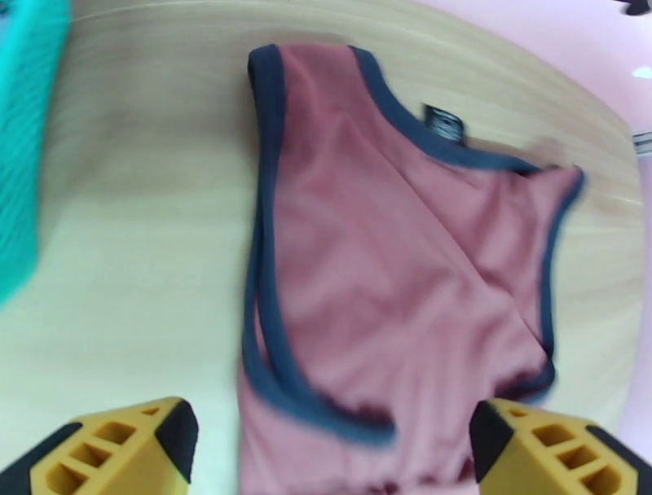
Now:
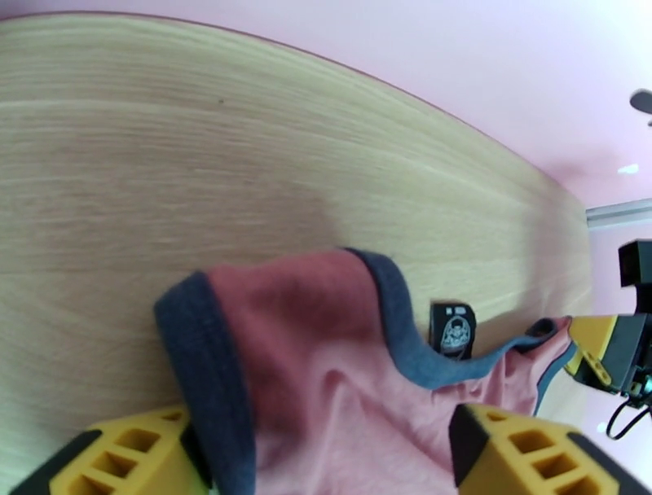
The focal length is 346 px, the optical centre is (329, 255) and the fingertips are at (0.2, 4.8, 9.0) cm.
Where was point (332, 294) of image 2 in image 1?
[329, 54]
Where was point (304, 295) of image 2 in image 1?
[315, 54]
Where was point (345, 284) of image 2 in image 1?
[338, 53]
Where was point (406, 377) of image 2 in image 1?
[388, 122]
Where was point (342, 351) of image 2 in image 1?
[340, 93]
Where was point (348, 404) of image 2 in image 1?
[347, 126]
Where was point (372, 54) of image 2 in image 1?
out of view
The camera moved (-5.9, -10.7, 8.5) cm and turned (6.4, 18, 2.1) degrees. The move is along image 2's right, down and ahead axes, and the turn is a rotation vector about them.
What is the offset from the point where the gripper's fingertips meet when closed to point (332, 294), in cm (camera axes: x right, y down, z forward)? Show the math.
Same point in image 1: (329, 54)
Lens distortion: too large to triangulate
Depth by eye ≈ 9.4 cm
Right of the camera = (x - centre x) * depth / focal length = (332 - 329) * 9.4 / 346 = 0.1 cm
Down from the camera = (y - centre y) * depth / focal length = (294 - 255) * 9.4 / 346 = 1.1 cm
From the fingertips = (right, down, depth) - fingertips = (0.1, 1.1, 9.4) - (0.2, 4.8, 9.0) = (-0.1, -3.7, 0.4) cm
Between the fingers? no
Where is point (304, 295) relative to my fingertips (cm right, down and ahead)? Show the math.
Same point in image 1: (315, 54)
Lens distortion: too large to triangulate
Depth by eye ≈ 8.9 cm
Right of the camera = (x - centre x) * depth / focal length = (304 - 329) * 8.9 / 346 = -0.6 cm
Down from the camera = (y - centre y) * depth / focal length = (295 - 255) * 8.9 / 346 = 1.0 cm
From the fingertips = (right, down, depth) - fingertips = (-0.6, 1.0, 8.9) - (0.2, 4.8, 9.0) = (-0.8, -3.8, -0.1) cm
Between the fingers? no
